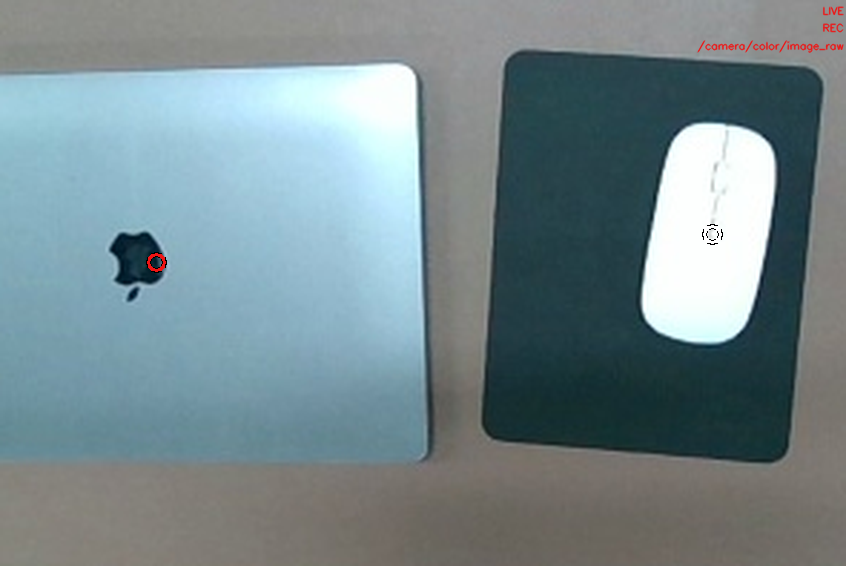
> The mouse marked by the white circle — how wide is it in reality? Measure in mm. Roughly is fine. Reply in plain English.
The true width of the mouse marked by the white circle is 61 mm.
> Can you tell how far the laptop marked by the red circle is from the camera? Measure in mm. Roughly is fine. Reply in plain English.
The camera's distance to the laptop marked by the red circle comes out to 599 mm.
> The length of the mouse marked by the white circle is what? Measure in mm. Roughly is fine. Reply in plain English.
The maximum extent of the mouse marked by the white circle is roughly 114 mm.
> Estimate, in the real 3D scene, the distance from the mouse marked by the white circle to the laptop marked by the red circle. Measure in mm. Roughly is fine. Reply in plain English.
The distance of the mouse marked by the white circle from the laptop marked by the red circle is about 297 mm.
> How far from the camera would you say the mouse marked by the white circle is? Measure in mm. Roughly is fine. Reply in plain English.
The camera sees the mouse marked by the white circle at a depth of 582 mm.
